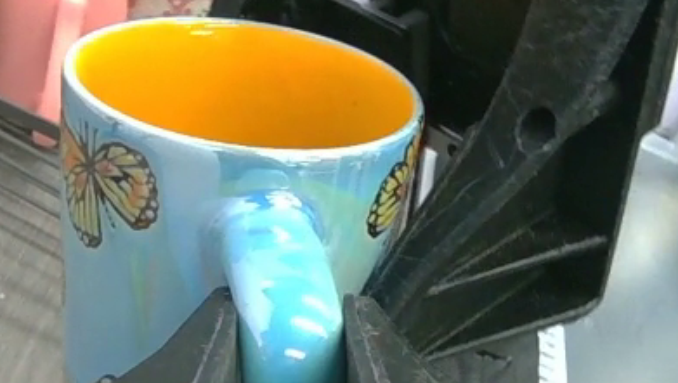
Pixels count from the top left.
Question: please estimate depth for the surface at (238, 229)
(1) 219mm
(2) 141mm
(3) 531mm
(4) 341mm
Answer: (2) 141mm

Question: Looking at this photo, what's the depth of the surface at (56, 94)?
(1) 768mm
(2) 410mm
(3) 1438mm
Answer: (2) 410mm

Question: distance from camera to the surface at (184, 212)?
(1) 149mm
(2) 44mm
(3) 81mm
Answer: (1) 149mm

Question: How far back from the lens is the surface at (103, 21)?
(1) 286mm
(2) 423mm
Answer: (2) 423mm

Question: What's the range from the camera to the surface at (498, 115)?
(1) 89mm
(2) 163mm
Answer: (2) 163mm

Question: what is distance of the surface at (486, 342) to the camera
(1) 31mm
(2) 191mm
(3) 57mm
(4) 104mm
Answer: (2) 191mm

